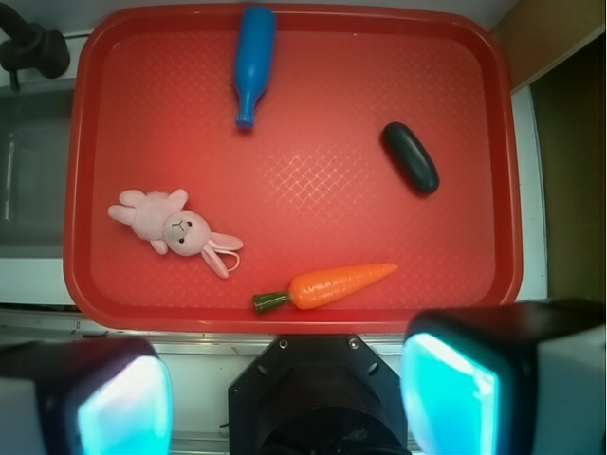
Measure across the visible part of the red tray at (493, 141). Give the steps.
True span ≈ 41.7 cm
Edges: (68, 169), (516, 169)
Span in the image = 516 − 68 = 448 px
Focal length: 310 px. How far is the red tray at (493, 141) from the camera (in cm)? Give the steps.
Depth = focal length × true span ÷ span in the image = 310 × 41.7 ÷ 448 = 28.9 cm
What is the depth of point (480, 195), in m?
0.292
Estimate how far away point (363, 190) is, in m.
0.289
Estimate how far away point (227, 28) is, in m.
0.297
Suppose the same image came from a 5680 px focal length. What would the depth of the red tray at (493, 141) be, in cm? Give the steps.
Depth = focal length × true span ÷ span in the image = 5680 × 41.7 ÷ 448 = 528.7 cm
